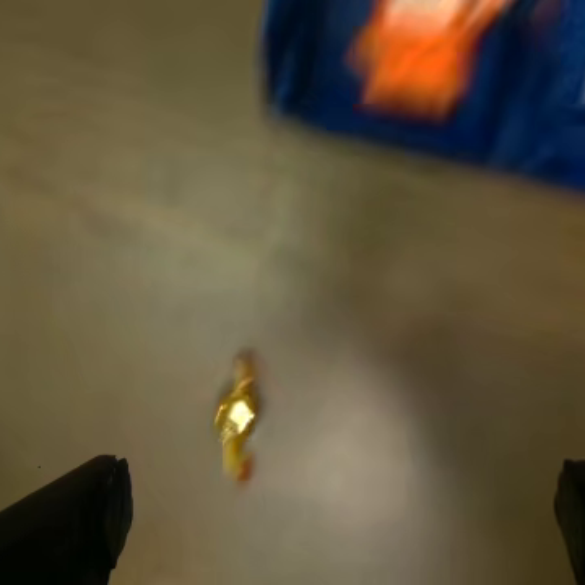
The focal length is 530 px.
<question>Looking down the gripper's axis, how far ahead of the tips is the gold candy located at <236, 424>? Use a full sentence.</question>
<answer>Along where the gripper points, the separation between its tips and the gold candy located at <236, 424> is 12.1 centimeters.</answer>
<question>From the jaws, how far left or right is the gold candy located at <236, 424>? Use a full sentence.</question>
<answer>To line the gripper up with the gold candy located at <236, 424>, it needs to move 5.7 centimeters to the left.</answer>
